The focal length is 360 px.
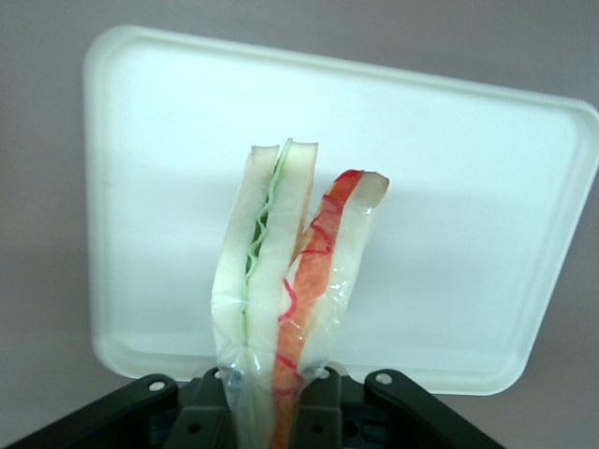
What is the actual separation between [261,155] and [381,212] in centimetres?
17.6

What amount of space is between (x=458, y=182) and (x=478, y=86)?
72 mm

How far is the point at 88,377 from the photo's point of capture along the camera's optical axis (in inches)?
12.11

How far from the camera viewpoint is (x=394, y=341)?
324 millimetres

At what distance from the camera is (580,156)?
11.36 inches

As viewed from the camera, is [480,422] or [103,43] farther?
[480,422]

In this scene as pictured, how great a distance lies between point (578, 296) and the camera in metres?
0.33

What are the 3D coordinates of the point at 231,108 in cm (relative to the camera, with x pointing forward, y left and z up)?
(25.6, 5.0, 8.6)

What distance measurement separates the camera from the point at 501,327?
12.94 inches

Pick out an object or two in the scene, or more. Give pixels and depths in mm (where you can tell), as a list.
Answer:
- tray (448, 235): 297 mm
- clear-wrapped sandwich (285, 282)

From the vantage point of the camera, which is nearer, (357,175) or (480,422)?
(357,175)

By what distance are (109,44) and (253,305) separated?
22.3 centimetres

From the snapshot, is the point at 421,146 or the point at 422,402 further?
the point at 421,146

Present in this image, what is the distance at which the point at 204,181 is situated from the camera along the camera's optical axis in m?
0.27

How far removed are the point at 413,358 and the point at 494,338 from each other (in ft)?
0.26

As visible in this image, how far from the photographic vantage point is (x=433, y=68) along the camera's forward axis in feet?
0.86

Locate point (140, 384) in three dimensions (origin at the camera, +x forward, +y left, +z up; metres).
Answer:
(0.111, 0.050, -0.048)

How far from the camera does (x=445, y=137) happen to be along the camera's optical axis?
274mm
